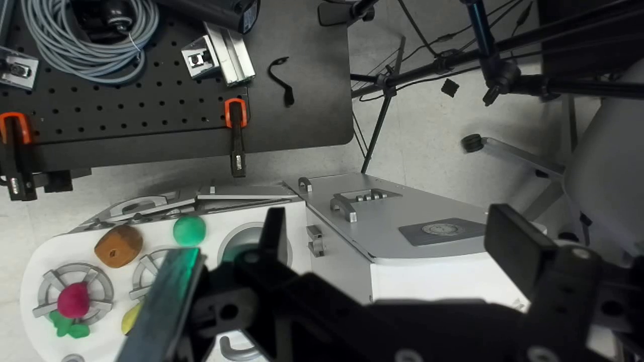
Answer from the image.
Q: Taking depth into account, what's the distance between the point at <363, 333> and the sink bowl located at <238, 236>?
(A) 757 mm
(B) 209 mm
(C) 398 mm
A: (A)
Q: i need the depth for the point at <363, 333>
(A) 324 mm
(B) 37 mm
(C) 76 mm
(D) 156 mm
A: (C)
Q: How far is the sink bowl located at <238, 236> from me, looking through this camera?
(A) 505 mm
(B) 2029 mm
(C) 1277 mm
(D) 803 mm
A: (D)
Q: What's the distance from my viewpoint to the point at <19, 138>?
(A) 683 mm
(B) 210 mm
(C) 311 mm
(D) 461 mm
A: (D)
Q: What's farther from the viewpoint: the point at <407, 207> or the point at <230, 266>?
(A) the point at <407, 207>
(B) the point at <230, 266>
A: (A)
Q: I'd like the distance from the camera to the point at <418, 70>.
(A) 755 mm
(B) 1350 mm
A: (A)
Q: What margin of depth does the point at <261, 220> have over the point at <477, 261>?
(A) 183 mm
(B) 379 mm
(C) 785 mm
A: (B)
